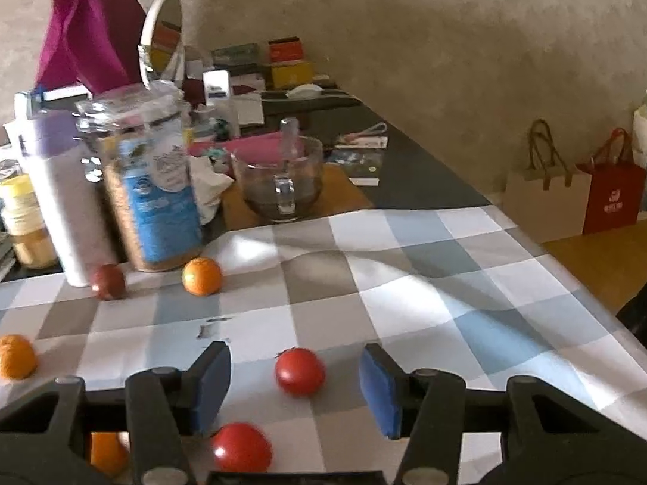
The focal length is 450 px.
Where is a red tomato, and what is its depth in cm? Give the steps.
Location: (301, 372)
Endpoints: (274, 372), (326, 372)
Size in pixels = 326 - 274 = 52 px
Physical size ~ 3.6 cm
Depth = focal length * physical size / size in pixels = 450 * 3.6 / 52 = 31.2 cm
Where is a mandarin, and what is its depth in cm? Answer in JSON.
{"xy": [14, 357], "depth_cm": 32.0}
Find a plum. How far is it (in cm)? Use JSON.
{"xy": [108, 282], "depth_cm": 41.4}
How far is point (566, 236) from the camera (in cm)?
174.3
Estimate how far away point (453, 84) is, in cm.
153.2
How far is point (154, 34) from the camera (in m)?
0.677
